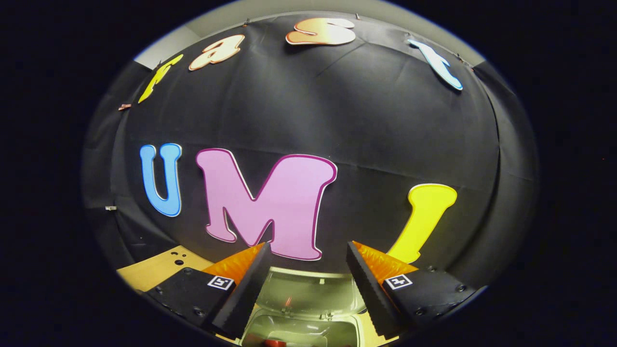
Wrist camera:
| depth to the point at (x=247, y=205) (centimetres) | 33.3 |
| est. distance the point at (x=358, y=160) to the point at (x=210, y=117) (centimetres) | 36.6 |
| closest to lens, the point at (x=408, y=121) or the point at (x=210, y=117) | point at (x=408, y=121) |
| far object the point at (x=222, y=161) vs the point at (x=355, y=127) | point at (x=222, y=161) |
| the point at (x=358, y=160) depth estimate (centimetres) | 28.3 |
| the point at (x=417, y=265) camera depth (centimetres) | 32.2 |
